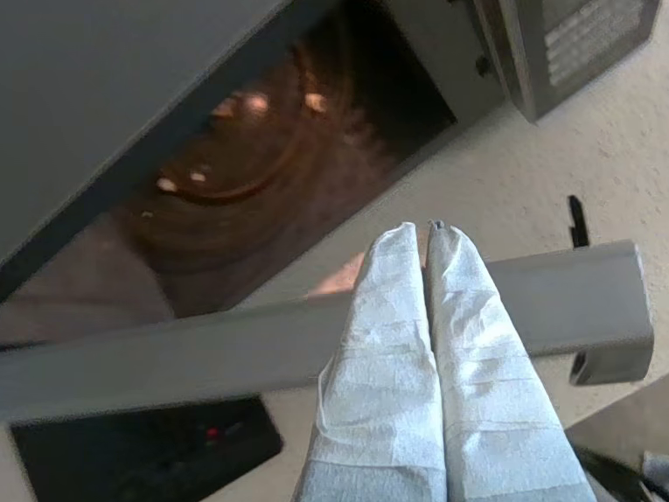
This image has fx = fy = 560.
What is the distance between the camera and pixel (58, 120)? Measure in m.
Around 0.260 m.
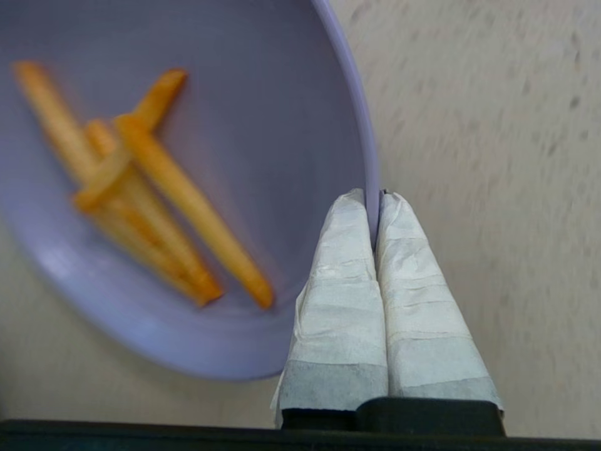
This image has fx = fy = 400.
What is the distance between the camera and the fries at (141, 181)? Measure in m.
Around 0.192 m.
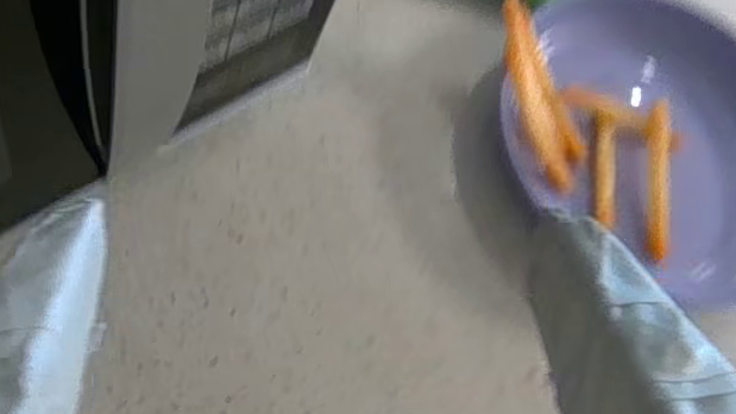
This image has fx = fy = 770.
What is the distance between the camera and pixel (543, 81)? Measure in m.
Around 0.436 m.
